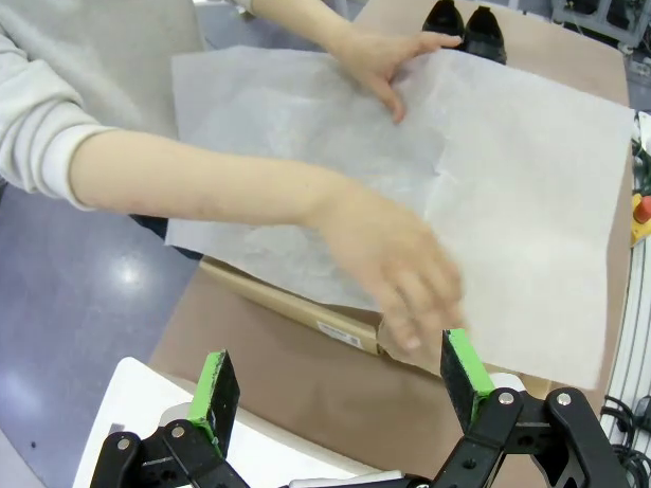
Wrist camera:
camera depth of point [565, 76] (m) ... 0.592
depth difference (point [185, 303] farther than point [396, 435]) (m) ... 0.114
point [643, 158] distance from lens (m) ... 0.592
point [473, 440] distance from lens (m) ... 0.080
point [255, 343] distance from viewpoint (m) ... 0.491
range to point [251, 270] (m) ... 0.399
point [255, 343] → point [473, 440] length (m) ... 0.439
